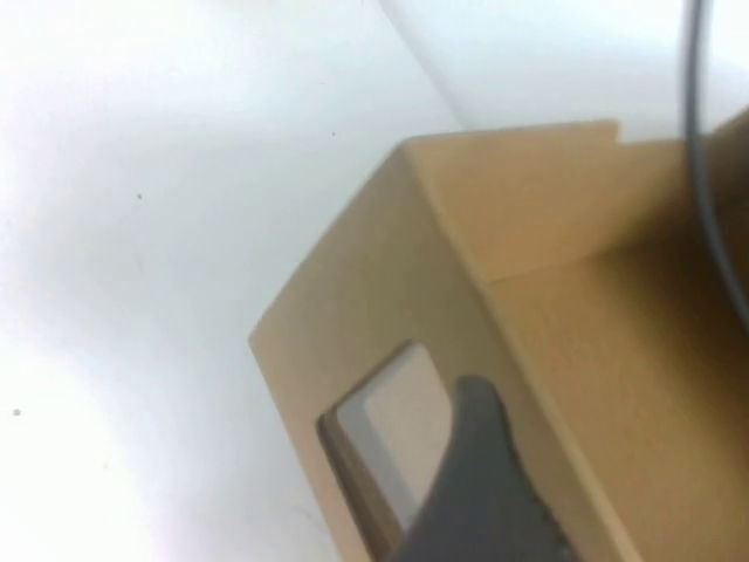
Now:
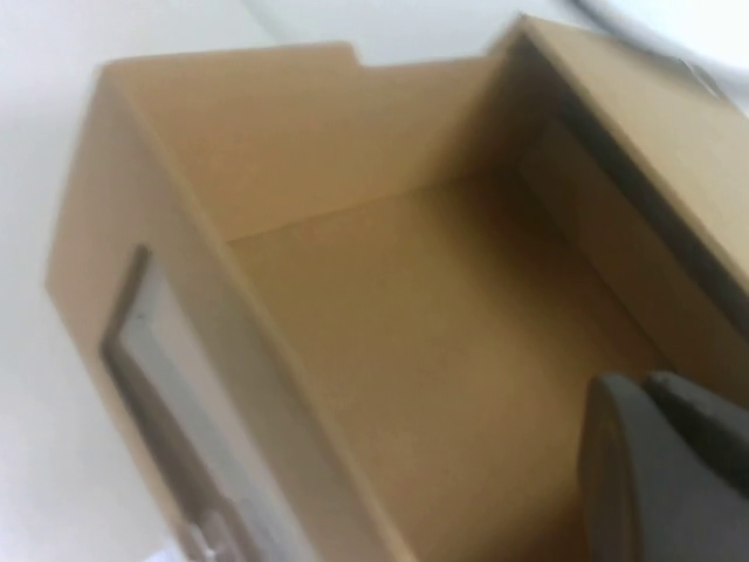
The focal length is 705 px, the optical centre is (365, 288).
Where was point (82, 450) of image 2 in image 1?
[223, 450]
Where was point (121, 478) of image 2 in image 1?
[256, 485]
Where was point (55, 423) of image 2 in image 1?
[200, 418]
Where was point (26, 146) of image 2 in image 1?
[193, 139]
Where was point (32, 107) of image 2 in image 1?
[201, 101]
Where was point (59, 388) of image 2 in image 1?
[206, 383]
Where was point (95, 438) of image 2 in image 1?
[235, 440]
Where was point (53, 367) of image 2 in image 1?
[202, 361]
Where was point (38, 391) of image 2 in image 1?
[187, 384]
